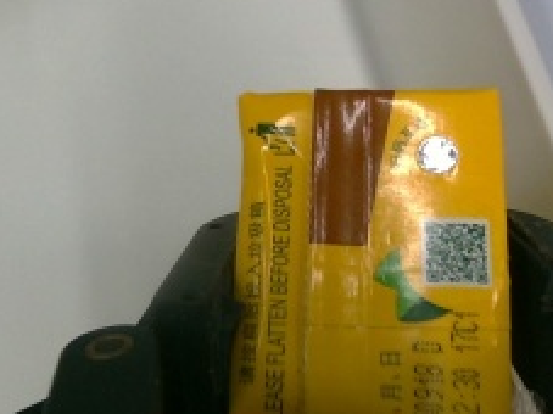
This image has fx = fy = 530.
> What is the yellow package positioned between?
The yellow package is between your two dark gripper fingers.
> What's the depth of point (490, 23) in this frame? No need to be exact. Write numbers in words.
five inches
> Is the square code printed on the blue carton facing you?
The carton with the square code is yellow, not blue.
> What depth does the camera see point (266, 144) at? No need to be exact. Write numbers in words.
three inches
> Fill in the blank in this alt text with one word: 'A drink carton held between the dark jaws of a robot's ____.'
Gripper
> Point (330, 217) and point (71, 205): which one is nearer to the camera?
point (330, 217)
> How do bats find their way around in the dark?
Many bats use echolocation, making high-pitched calls and listening for the echoes.
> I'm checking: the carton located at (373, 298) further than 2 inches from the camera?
yes
